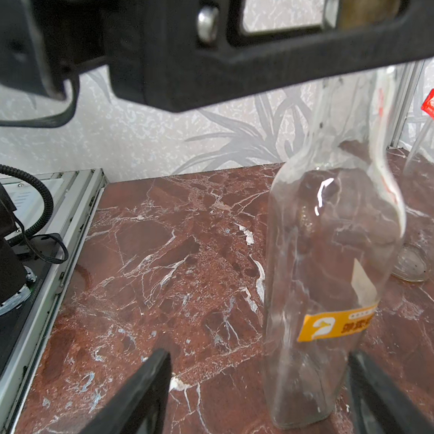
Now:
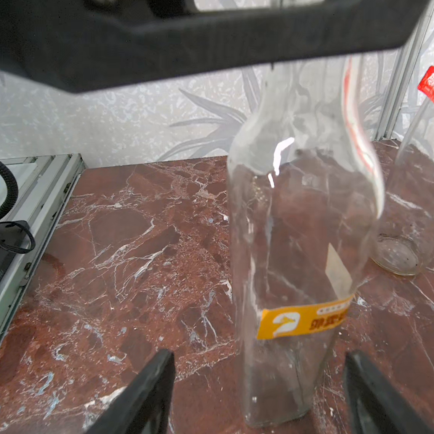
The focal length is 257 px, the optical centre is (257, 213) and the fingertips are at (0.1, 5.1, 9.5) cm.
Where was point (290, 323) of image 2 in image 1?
[326, 327]
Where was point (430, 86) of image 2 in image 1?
[432, 107]
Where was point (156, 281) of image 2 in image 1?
[180, 289]
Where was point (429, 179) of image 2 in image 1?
out of view
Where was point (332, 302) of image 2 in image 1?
[360, 309]
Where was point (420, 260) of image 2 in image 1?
[428, 266]
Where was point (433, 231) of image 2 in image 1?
out of view
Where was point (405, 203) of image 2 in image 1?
[413, 211]
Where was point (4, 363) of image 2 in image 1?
[50, 363]
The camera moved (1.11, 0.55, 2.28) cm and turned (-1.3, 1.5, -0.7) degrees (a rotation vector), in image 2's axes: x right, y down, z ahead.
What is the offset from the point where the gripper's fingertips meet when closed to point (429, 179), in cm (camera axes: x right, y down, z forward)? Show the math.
Same point in image 1: out of view, so can't triangulate
Depth ≈ 24.6 cm
Right of the camera ≈ 16.5 cm
Down from the camera ≈ -3.0 cm
From the fingertips = (right, down, depth) − fingertips = (16.5, -3.0, 24.6) − (0.1, 5.1, 9.5) = (16.4, -8.1, 15.1) cm
If I closed now, would that point be between the fingertips? no
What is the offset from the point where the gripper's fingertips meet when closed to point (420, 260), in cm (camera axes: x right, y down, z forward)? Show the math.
Same point in image 1: (428, 266)
Lens distortion: small
With the camera's turn undone = (428, 266) rotated by (1.3, -1.5, 0.7) degrees = (417, 261)
Shift in x = 417 − 420 = -3 px, too small to triangulate
Depth ≈ 28.9 cm
Right of the camera ≈ 18.3 cm
Down from the camera ≈ 4.9 cm
From the fingertips = (right, down, depth) − fingertips = (18.3, 4.9, 28.9) − (0.1, 5.1, 9.5) = (18.2, -0.2, 19.4) cm
If I closed now, would that point be between the fingertips? no
